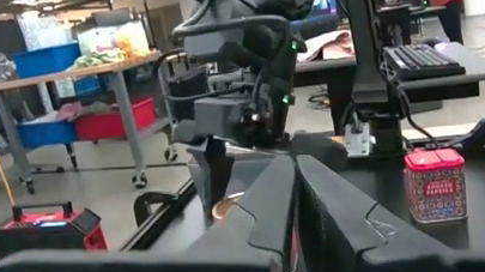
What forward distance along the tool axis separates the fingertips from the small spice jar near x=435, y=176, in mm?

Approx. 328 mm

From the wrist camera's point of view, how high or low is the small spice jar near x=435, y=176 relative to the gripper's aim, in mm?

Down: 196 mm

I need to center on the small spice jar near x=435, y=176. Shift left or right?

Right

